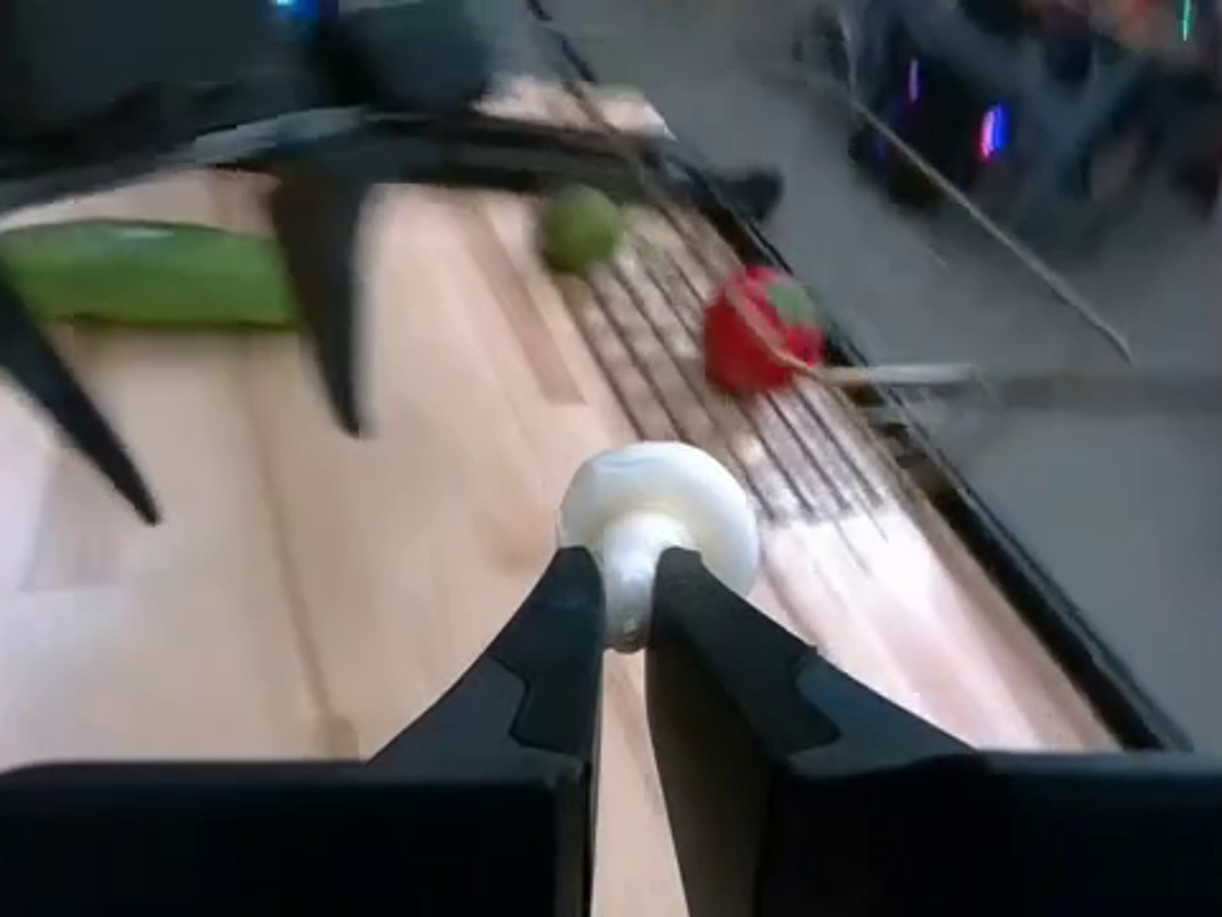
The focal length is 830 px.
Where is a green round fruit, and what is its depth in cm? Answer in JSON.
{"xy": [581, 220], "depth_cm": 49.6}
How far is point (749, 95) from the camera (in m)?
3.523
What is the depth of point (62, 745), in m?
0.248
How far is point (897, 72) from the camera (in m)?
3.120
